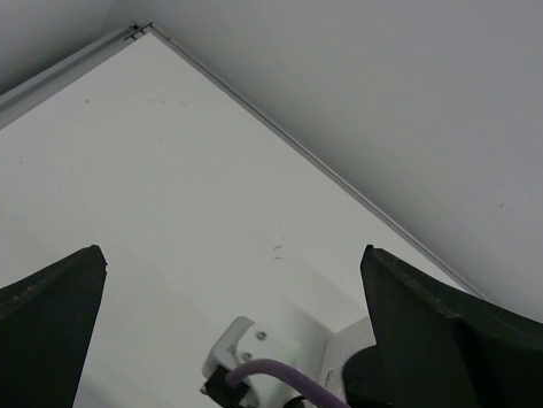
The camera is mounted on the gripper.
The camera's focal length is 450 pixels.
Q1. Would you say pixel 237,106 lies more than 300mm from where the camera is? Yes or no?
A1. Yes.

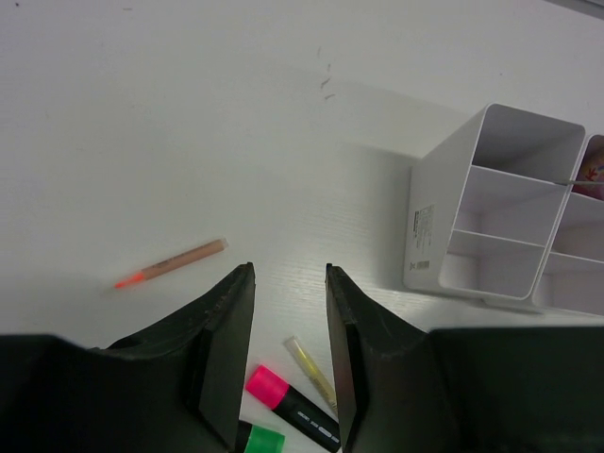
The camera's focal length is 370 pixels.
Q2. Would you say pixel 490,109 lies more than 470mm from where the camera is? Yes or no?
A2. No.

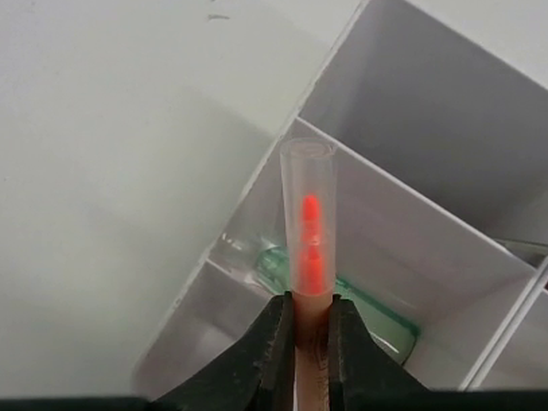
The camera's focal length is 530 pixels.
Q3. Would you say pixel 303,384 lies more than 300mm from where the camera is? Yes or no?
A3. No.

